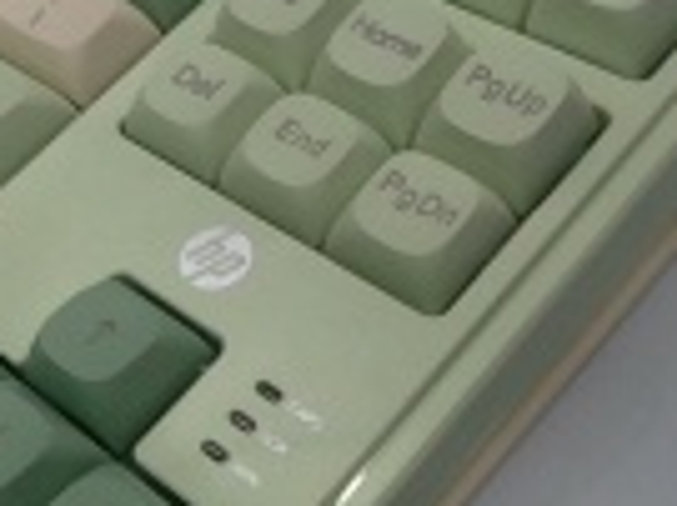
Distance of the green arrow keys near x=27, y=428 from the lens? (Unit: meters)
Approximately 0.125 m.

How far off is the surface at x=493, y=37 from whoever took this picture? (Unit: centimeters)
The depth is 15.9 cm.

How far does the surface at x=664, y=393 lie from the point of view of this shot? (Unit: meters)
Estimated at 0.156 m.

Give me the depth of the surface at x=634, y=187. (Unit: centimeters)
Somewhere near 14.6 cm.

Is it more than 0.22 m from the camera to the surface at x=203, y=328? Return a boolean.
False

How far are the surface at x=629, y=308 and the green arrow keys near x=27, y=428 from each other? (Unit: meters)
0.088 m or so.

